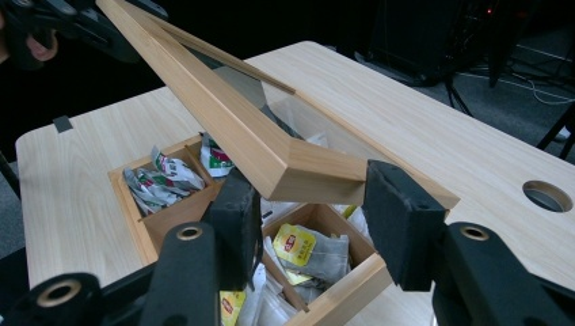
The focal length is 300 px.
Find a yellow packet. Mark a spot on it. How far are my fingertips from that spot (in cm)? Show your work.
Where the fingertips would meet: pixel (310, 179), depth ≈ 11.2 cm
Yellow packet: pixel (294, 241), depth ≈ 24.5 cm
Forward = object depth − fingertip depth = 24.5 − 11.2 = 13.3 cm
Right of the fingertips ≈ -0.2 cm
Down from the fingertips ≈ 5.8 cm
Distance = √(forward² + right² + down²) = √(13.3² + (-0.2)² + 5.8²) = 14.5 cm
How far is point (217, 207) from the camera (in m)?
0.073
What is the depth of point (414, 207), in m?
0.069
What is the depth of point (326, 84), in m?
0.551
